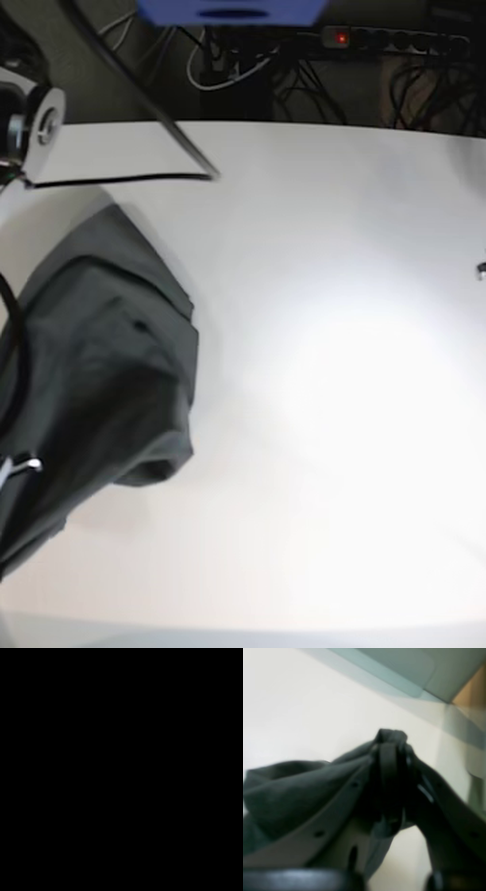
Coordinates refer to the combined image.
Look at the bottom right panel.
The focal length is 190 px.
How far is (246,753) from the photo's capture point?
1.333 feet

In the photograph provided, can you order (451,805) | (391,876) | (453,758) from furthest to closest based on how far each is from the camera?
1. (453,758)
2. (391,876)
3. (451,805)

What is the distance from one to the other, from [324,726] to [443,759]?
325mm

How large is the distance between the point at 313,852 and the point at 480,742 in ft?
2.159

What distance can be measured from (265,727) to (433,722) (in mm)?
438

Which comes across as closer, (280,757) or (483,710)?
(280,757)

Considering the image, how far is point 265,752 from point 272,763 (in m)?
0.027

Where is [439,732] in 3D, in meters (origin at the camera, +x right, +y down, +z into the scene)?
(0.231, -0.113, 0.548)

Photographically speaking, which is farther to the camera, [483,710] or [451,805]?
[483,710]

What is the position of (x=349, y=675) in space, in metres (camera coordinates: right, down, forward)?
(-0.040, -0.266, 0.549)

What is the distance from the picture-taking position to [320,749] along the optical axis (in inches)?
17.41

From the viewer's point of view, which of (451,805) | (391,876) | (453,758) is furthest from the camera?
(453,758)

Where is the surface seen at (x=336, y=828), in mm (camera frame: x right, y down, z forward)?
(-9, 19, 64)

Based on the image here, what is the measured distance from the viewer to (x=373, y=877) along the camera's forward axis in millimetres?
362

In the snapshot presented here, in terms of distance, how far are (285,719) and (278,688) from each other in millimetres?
90

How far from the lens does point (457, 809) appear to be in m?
0.064

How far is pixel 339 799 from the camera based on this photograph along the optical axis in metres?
0.080

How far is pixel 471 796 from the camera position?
47.4cm

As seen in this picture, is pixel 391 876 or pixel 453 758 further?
pixel 453 758

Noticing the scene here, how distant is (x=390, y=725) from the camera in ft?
1.689

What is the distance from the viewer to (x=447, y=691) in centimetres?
56.7

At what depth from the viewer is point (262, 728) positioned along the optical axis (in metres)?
0.434

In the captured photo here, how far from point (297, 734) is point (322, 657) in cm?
26.0
